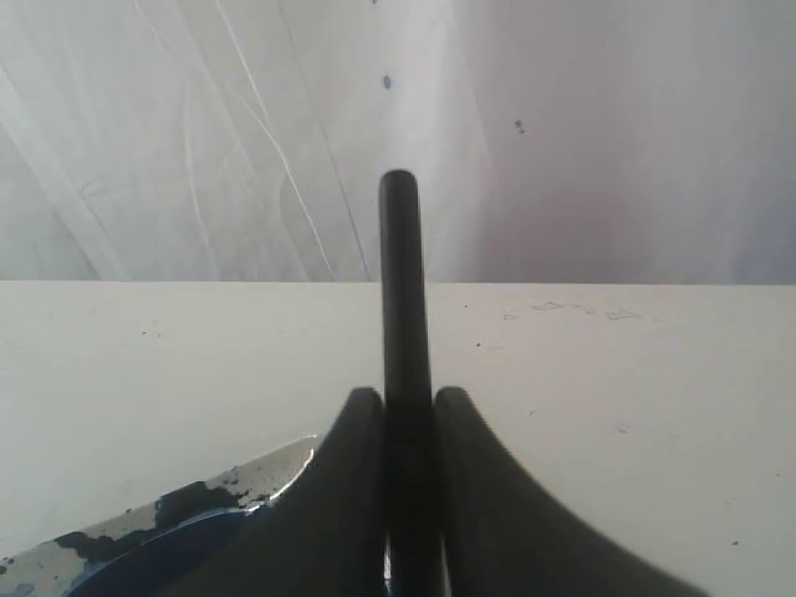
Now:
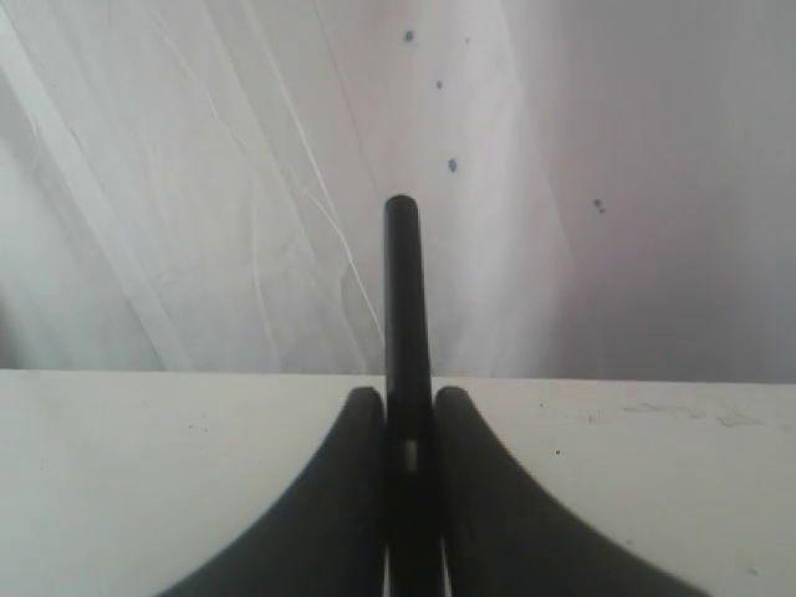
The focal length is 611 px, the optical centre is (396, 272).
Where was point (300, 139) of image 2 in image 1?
[233, 50]
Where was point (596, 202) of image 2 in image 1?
[517, 123]
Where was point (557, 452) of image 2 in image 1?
[478, 345]
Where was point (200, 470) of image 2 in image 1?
[158, 372]
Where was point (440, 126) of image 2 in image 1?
[375, 43]
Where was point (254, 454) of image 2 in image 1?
[208, 356]
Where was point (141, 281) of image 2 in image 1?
[68, 190]
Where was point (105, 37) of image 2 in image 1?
out of view
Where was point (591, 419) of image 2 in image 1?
[506, 316]
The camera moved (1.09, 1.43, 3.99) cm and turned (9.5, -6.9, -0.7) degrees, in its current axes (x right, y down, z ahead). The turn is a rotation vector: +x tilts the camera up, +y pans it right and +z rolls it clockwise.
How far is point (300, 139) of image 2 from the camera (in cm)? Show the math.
Match in image 1: (233, 50)
Lens distortion: small
With the camera's turn undone = (233, 50) rotated by (-9.5, 6.9, 0.7) degrees = (317, 162)
Shift in y = 162 - 139 = 23 px
Pixels from centre = 162 - 272 = -110 px
Depth = (focal length · move down - pixels from centre · move ahead) / shift = (611 · 1.43 - (-110) · 3.99) / 23 = (873.73 - (-438.9)) / 23 = 1312.63 / 23 = 57.1 cm
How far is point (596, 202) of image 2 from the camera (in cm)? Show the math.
Match in image 1: (517, 123)
Lens distortion: small
With the camera's turn undone = (517, 123) rotated by (-9.5, 6.9, 0.7) degrees = (593, 226)
Shift in y = 226 - 202 = 24 px
Pixels from centre = 226 - 272 = -46 px
Depth = (focal length · move down - pixels from centre · move ahead) / shift = (611 · 1.43 - (-46) · 3.99) / 24 = (873.73 - (-183.54)) / 24 = 1057.27 / 24 = 44.1 cm
